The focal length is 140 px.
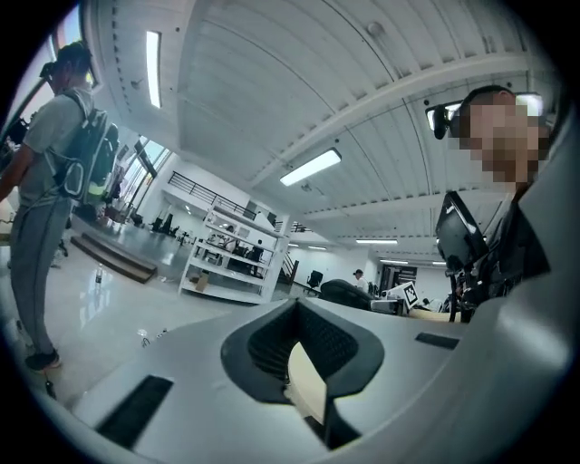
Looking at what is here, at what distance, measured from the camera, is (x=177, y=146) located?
217.9 centimetres

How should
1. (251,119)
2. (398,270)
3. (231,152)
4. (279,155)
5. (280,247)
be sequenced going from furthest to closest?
(398,270) > (280,247) > (231,152) > (279,155) > (251,119)

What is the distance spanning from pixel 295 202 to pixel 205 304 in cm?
324.5

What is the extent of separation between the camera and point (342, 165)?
79.27 inches

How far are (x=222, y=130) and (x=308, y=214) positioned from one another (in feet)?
10.185

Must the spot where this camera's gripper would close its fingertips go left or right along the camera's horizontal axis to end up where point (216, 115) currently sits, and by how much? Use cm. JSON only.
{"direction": "left", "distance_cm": 117.6}

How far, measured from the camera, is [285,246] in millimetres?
3712

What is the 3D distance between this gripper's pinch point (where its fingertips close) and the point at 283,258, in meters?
3.640

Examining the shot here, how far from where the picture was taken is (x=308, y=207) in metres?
3.879

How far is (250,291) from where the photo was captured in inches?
144.28

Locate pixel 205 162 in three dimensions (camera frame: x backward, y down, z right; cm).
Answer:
(-272.0, -159.4, -206.4)

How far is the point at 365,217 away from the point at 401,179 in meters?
1.609

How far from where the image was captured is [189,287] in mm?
2091

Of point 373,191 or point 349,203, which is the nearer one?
point 373,191

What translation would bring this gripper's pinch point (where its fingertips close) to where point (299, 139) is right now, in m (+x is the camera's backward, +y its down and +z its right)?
(-1.656, -1.372, 0.094)

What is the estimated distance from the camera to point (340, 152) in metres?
1.790

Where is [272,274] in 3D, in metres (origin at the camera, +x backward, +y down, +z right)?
(-3.468, 1.170, -0.529)

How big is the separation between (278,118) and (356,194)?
1.998 meters

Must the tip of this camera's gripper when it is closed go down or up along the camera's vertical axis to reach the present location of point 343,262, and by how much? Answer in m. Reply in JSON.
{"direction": "down", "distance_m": 1.212}

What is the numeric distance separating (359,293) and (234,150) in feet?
9.757

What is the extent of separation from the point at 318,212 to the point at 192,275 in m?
3.545

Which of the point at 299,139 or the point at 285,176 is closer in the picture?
the point at 299,139

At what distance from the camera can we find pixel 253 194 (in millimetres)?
3493

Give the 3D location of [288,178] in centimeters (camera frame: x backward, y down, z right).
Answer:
(-219.2, -84.9, -6.3)

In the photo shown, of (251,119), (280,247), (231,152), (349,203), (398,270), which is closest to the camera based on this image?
(251,119)

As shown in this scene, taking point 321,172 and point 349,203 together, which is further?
point 349,203

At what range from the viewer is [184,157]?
8.241 ft
